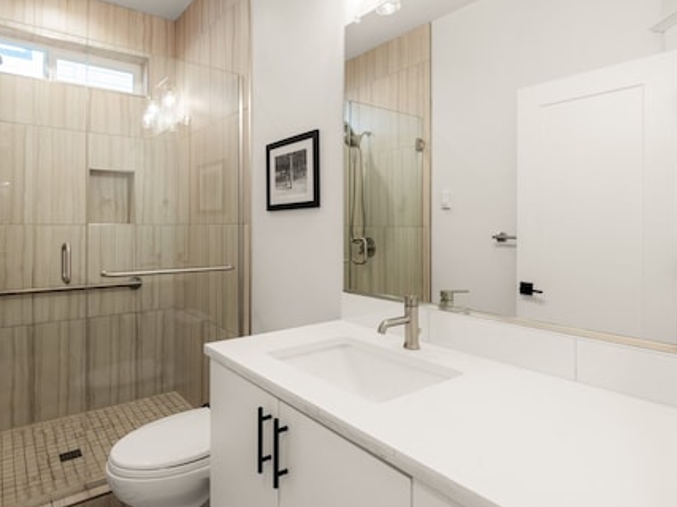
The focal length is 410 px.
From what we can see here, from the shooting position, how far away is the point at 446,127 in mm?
1287

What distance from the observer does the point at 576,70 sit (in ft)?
3.37

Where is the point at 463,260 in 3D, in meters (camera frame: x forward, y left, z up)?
(1.28, -0.36, -0.02)

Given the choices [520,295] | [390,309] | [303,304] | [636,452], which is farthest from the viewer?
[303,304]

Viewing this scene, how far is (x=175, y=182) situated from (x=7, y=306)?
1067mm

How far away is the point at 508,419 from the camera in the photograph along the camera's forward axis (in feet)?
2.68

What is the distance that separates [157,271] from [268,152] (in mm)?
899

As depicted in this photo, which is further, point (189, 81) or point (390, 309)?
point (189, 81)

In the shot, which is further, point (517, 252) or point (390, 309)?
point (390, 309)

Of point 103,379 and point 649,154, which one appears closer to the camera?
point 649,154

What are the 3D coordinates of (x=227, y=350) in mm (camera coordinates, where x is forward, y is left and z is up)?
(1170, 323, -275)

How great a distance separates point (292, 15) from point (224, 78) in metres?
0.59

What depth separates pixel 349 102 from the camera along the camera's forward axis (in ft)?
5.07

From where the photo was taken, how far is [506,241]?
1180 mm

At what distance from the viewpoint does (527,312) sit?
44.9 inches

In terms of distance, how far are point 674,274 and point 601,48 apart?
52 cm

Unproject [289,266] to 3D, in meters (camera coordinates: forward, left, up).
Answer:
(1.88, 0.23, -0.06)

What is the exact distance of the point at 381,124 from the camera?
4.86 ft

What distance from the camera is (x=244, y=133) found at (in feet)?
6.88

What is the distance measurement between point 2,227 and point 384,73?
1.96 m

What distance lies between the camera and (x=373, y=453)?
2.37 feet

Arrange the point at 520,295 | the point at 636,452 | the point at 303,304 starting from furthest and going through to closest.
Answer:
1. the point at 303,304
2. the point at 520,295
3. the point at 636,452

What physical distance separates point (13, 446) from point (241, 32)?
2.40 m
